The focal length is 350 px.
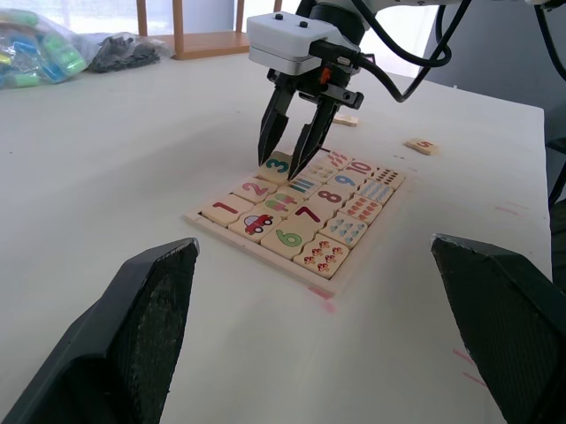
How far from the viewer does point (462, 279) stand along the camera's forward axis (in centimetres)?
8.7

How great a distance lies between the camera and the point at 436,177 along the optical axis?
1.237 feet

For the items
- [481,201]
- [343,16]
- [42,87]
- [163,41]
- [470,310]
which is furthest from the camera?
[163,41]

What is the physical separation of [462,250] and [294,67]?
7.18 inches

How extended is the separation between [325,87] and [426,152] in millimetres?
199

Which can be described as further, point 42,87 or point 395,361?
point 42,87

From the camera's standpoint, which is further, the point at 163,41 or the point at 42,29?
the point at 163,41

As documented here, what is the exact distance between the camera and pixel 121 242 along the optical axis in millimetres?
233

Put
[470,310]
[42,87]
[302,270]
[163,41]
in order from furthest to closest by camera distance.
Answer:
1. [163,41]
2. [42,87]
3. [302,270]
4. [470,310]

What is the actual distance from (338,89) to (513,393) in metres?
0.260

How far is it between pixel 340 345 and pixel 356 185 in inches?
7.02

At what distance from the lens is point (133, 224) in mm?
251

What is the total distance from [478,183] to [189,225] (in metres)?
0.307

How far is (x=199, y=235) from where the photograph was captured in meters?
0.250

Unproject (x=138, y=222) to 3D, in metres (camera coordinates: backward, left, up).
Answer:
(-0.253, 0.106, -0.009)

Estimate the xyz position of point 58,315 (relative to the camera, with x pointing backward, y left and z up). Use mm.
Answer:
(-181, 119, -56)

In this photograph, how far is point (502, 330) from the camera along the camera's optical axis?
0.071m

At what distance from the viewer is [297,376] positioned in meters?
0.170

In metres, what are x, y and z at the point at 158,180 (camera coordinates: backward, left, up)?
(-0.303, 0.109, 0.025)

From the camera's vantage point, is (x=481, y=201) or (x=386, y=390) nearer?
(x=386, y=390)

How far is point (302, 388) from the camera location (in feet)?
0.543

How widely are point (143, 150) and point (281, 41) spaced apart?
193mm

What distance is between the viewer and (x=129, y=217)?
0.257 m
